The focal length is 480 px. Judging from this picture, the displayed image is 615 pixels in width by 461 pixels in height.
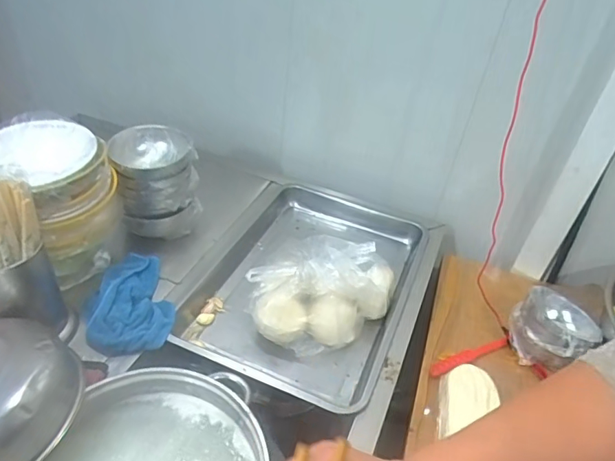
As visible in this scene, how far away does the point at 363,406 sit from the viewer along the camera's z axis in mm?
670

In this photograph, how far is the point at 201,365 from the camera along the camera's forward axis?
0.716m

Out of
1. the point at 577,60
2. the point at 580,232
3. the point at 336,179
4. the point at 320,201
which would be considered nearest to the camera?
the point at 577,60

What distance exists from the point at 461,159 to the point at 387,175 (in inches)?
7.54

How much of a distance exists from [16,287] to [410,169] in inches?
36.91

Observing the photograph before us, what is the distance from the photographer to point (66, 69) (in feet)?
4.211

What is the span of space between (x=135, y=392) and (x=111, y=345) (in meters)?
0.118

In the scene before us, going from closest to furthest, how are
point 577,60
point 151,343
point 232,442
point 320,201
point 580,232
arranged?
1. point 232,442
2. point 151,343
3. point 577,60
4. point 580,232
5. point 320,201

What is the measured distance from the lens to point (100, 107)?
1.352 metres

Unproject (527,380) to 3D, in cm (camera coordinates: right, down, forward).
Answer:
(39.7, 26.9, 85.7)

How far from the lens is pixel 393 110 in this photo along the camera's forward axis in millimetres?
1063

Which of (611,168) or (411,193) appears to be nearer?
(611,168)

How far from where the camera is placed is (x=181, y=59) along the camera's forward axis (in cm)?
116.8

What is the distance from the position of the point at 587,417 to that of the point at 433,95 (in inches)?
30.67

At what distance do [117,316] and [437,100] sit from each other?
2.501ft

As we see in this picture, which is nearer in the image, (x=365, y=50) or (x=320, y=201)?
(x=365, y=50)

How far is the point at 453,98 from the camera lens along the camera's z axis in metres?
1.028

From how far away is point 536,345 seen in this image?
32.40 inches

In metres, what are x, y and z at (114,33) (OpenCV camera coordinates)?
(-0.477, -0.487, 1.177)

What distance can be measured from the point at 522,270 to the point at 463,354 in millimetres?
321

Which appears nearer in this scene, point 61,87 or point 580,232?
point 580,232

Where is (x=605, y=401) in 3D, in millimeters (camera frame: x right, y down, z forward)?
(220, 126, 351)

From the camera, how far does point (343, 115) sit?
3.705 ft
